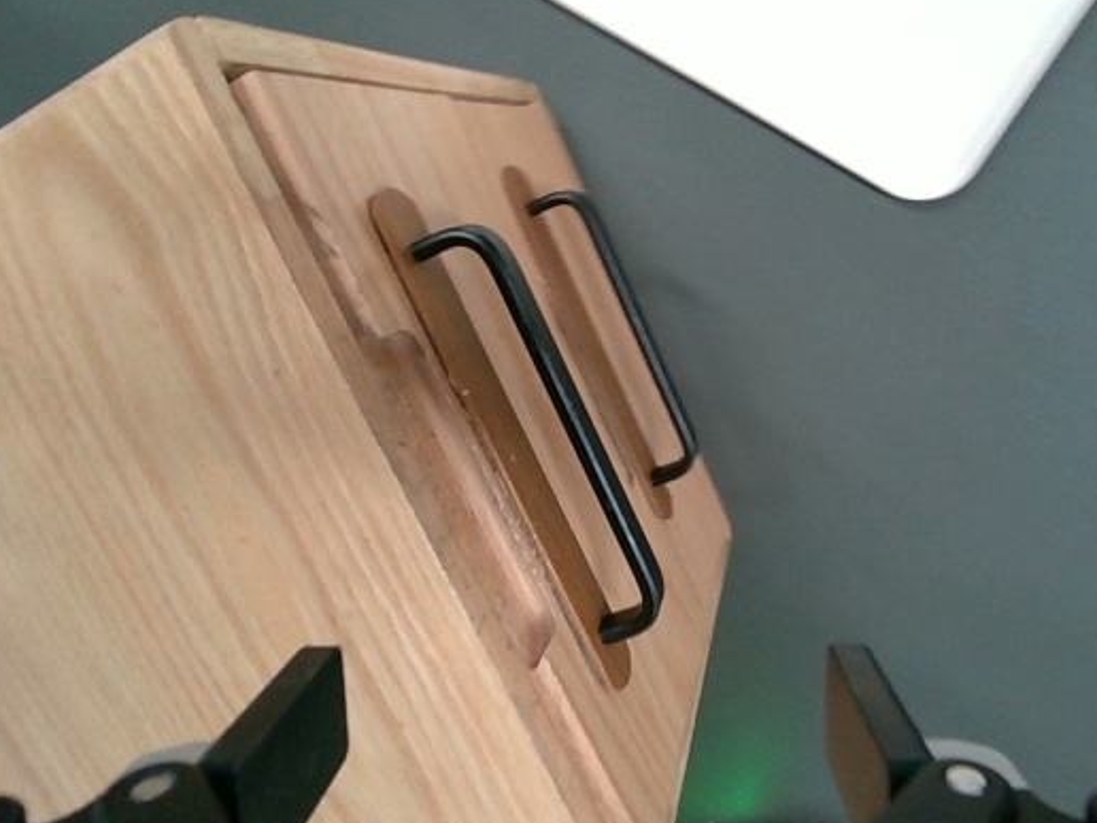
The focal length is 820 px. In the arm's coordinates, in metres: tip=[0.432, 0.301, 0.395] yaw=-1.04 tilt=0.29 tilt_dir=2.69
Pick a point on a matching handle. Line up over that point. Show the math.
Matching handle: pixel (638, 322)
Where the gripper would land: (766, 282)
Error right in the picture ~ -0.059 m
Error up in the picture ~ -0.002 m
Picture right, in the arm's axes = (cos(yaw), sin(yaw)) = (cos(-1.04), sin(-1.04)) = (0.506, -0.862)
Picture up, in the arm's axes = (-sin(yaw), cos(yaw)) = (0.862, 0.506)
Move = error right * picture right + error up * picture up = -0.059 * (0.506, -0.862) + (-0.002) * (0.862, 0.506) = (-0.032, 0.050) m
Goal = tip + move = (0.432, 0.301) + (-0.032, 0.050) = (0.400, 0.351) m
Length of the move = sqrt((-0.032)**2 + 0.050**2) = 0.059 m
Lined up to begin with (within 0.02 m)? 0.059 >= 0.02, so no
